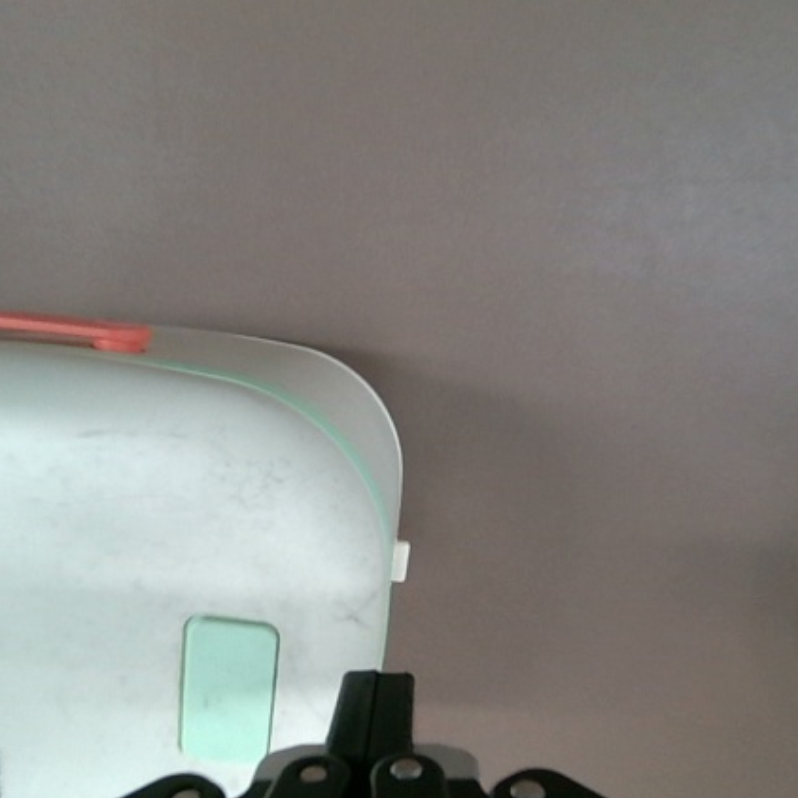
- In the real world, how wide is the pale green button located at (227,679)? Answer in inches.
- 1.0 in
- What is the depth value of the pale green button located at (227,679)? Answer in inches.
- 7.9 in
